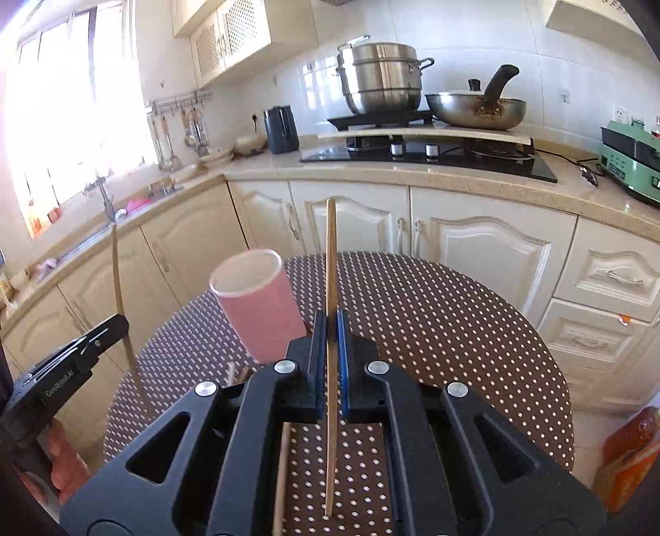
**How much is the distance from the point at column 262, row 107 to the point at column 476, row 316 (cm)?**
168.5 cm

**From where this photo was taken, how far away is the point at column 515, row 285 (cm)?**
50.2 cm

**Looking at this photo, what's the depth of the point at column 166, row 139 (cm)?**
118.4 cm

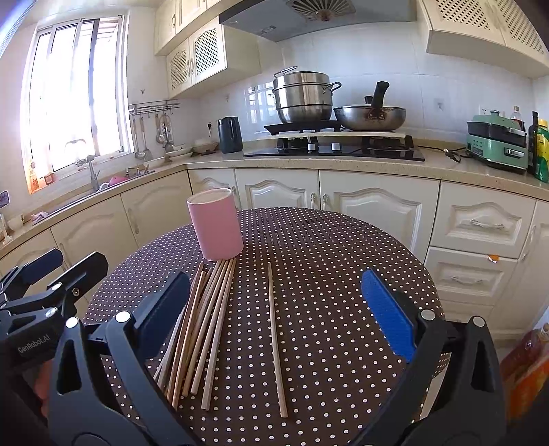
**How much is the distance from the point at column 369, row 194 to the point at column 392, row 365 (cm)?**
56.1 cm

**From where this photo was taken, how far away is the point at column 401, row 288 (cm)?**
23.5 cm

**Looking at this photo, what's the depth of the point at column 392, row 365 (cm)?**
14.2 cm

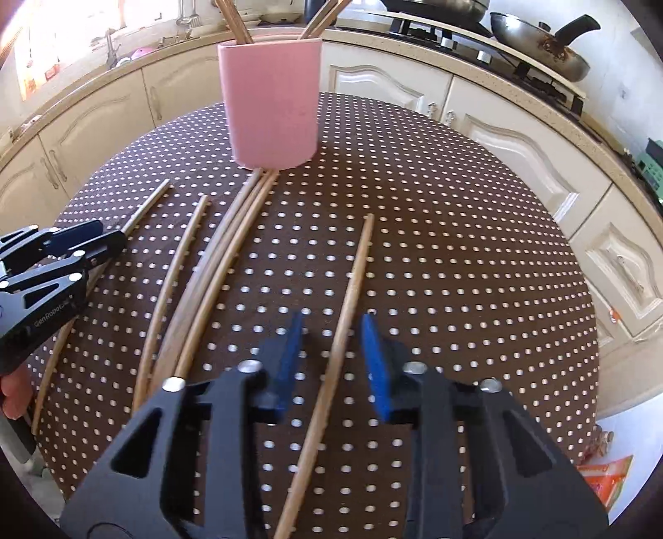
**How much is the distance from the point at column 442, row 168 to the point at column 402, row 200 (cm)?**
8.0 cm

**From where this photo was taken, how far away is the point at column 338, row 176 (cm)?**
20.6 cm

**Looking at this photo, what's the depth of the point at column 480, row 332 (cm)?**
13.2 cm

